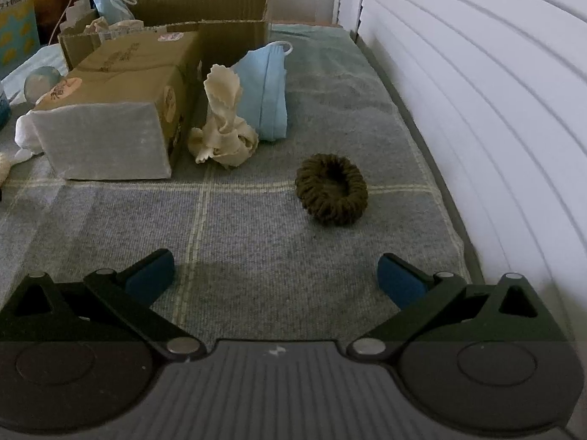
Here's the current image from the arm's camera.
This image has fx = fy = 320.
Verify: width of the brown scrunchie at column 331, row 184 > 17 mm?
yes
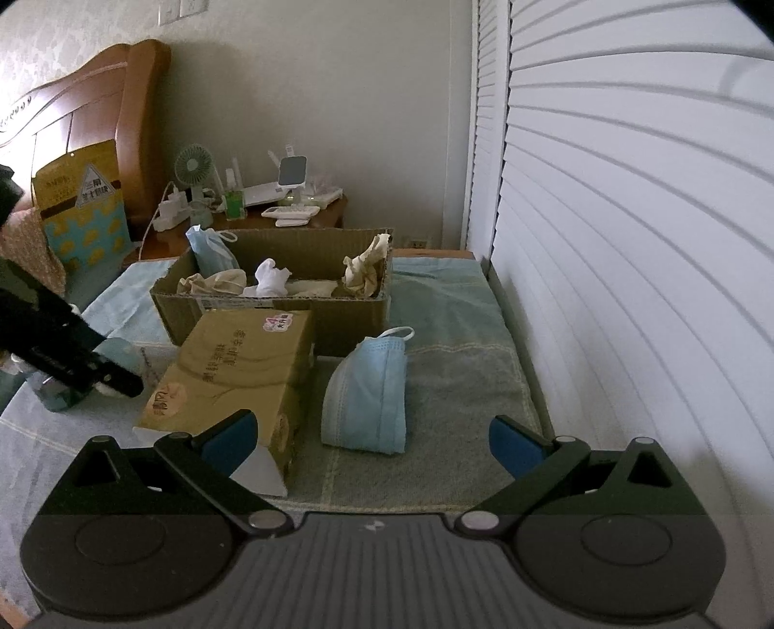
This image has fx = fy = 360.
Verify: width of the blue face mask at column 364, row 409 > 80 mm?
no
